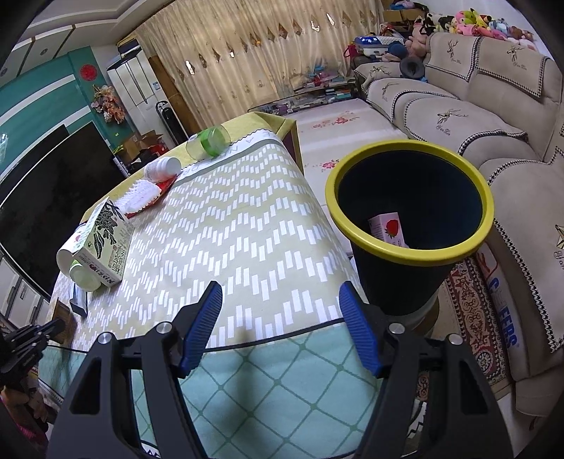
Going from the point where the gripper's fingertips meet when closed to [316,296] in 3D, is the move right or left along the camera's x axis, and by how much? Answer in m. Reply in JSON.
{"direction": "right", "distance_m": 0.023}

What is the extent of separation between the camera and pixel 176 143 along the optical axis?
2.247 meters

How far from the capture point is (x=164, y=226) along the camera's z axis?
26.4cm

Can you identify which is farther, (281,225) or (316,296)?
(281,225)

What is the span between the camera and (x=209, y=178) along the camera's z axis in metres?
0.316

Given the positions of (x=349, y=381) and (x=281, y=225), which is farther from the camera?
(x=281, y=225)

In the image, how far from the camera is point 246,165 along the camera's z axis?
29.9 centimetres

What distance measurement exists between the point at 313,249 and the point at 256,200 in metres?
0.097

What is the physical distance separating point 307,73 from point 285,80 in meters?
0.306

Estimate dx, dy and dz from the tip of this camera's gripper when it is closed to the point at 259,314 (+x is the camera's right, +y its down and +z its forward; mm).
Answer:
(-15, 21, 11)

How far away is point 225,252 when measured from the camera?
193 mm

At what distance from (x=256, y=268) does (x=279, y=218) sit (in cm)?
5.5

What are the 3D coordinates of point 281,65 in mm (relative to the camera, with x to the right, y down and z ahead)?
(24, -2098, 2169)

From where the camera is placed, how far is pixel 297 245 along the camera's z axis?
0.171m

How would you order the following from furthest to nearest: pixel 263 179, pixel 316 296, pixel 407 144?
pixel 407 144 → pixel 263 179 → pixel 316 296

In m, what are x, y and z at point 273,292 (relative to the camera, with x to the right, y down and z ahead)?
(-0.005, 0.043, 0.149)

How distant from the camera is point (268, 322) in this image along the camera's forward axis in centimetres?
13.5

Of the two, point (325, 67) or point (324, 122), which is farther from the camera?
point (325, 67)

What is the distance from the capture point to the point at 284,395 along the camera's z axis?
3.87 inches

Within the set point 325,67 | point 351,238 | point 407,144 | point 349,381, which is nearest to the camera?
point 349,381

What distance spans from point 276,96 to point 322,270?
2.936 metres

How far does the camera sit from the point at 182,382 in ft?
0.381

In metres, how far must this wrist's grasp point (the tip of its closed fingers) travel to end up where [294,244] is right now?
0.052

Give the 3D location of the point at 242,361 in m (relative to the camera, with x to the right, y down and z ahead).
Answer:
(-0.024, 0.083, 0.120)

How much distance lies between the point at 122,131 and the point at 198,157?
2.593m

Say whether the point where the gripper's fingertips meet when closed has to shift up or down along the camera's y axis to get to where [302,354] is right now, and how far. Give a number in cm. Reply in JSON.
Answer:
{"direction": "down", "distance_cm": 3.6}

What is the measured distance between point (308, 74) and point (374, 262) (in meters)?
2.854
